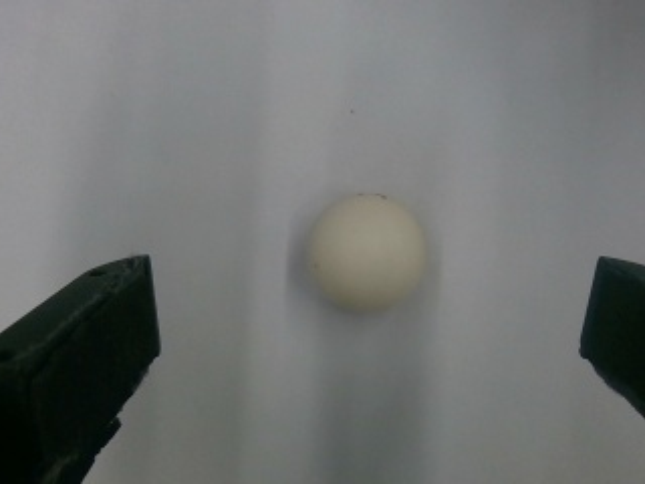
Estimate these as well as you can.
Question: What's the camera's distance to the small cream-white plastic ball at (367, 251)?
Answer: The camera is 13.3 centimeters from the small cream-white plastic ball at (367, 251).

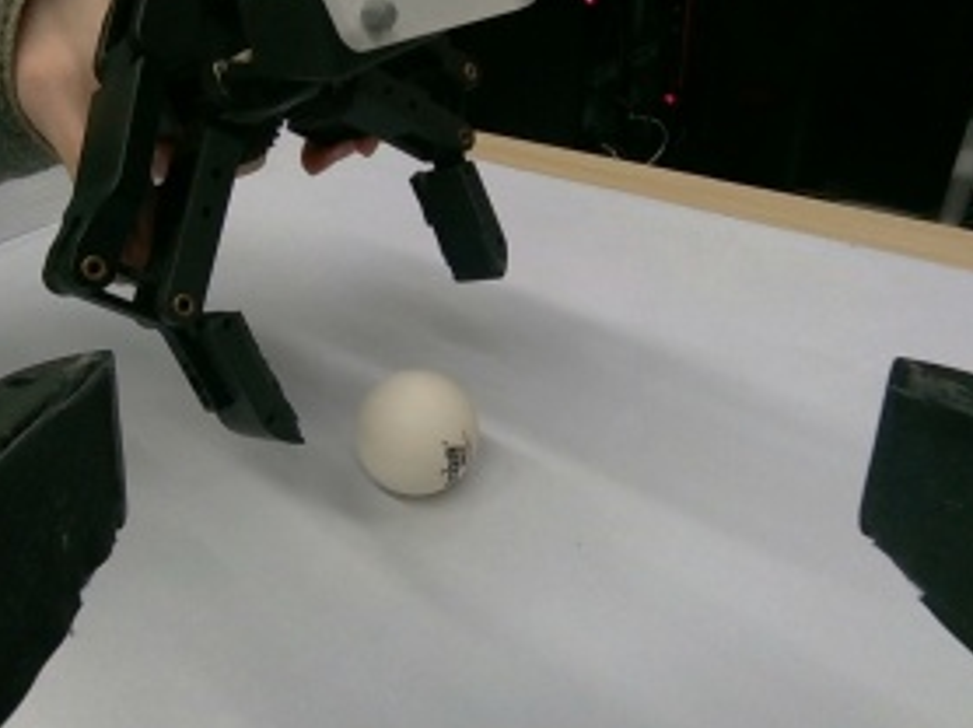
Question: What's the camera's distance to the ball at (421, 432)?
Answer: The camera is 22.9 centimeters from the ball at (421, 432).

